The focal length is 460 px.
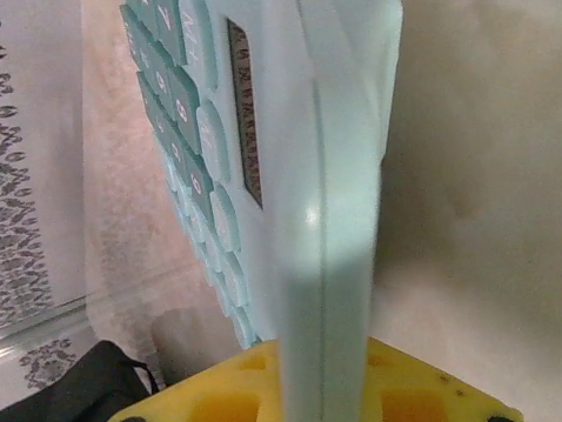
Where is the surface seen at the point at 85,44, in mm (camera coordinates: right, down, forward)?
(-117, -100, 281)

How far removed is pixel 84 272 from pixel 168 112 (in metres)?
0.61

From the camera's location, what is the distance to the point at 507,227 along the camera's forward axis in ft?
0.28

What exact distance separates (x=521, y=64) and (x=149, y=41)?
0.297 feet

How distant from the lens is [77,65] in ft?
1.13

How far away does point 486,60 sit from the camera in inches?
3.01

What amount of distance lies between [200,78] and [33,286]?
64.5cm

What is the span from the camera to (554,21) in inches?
2.58

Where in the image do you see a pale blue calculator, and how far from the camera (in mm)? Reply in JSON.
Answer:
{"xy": [293, 139], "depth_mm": 50}

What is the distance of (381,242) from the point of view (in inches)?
4.54

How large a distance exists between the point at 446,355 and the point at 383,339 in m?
0.02

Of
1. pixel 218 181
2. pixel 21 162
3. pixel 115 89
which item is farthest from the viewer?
pixel 21 162

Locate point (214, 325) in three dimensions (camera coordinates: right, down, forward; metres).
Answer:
(-0.034, 0.059, 0.245)

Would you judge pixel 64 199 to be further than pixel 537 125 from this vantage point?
Yes

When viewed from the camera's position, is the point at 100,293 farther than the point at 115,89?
Yes

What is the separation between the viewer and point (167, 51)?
0.11 meters

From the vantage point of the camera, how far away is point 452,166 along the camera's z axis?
0.09 metres

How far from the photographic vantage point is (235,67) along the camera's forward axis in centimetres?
7.8
